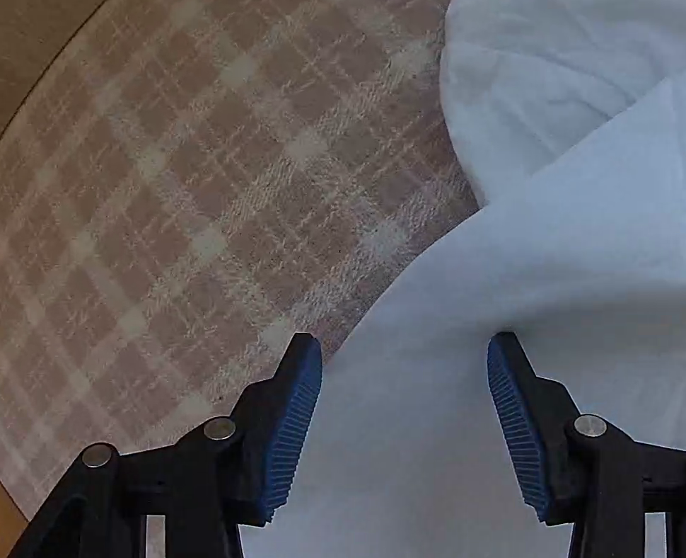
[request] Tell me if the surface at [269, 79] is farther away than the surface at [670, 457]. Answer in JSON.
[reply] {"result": true}
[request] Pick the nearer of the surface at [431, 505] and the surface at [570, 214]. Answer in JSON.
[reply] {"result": "surface at [570, 214]"}
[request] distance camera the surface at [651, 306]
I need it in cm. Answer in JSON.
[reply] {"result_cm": 10}
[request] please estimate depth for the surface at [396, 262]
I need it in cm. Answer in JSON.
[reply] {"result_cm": 14}
